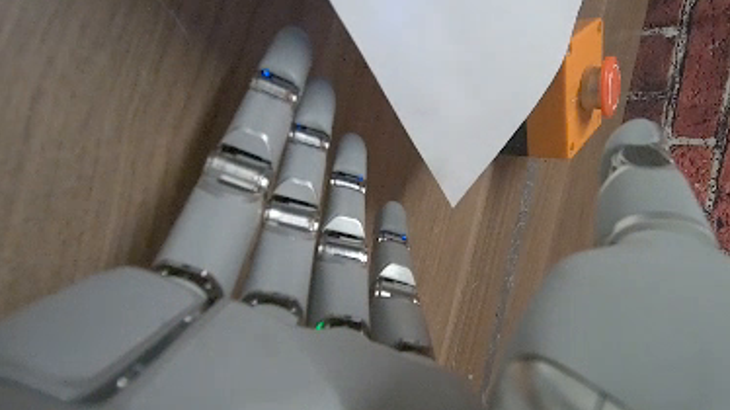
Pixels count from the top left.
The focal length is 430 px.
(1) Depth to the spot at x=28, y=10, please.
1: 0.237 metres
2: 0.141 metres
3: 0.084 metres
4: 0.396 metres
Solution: 2: 0.141 metres
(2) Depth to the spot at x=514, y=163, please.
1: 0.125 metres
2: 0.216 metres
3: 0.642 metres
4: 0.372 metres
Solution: 4: 0.372 metres
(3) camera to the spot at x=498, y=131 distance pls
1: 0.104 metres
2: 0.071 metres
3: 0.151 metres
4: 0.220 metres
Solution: 4: 0.220 metres
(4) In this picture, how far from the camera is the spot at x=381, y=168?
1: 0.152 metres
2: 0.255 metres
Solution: 2: 0.255 metres
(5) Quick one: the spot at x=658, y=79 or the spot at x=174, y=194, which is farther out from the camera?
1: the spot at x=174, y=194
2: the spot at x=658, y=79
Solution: 2: the spot at x=658, y=79
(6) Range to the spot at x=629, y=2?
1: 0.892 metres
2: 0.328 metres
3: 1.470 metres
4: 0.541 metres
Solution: 4: 0.541 metres
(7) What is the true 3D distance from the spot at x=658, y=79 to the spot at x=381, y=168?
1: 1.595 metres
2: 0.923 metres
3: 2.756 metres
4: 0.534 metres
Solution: 4: 0.534 metres
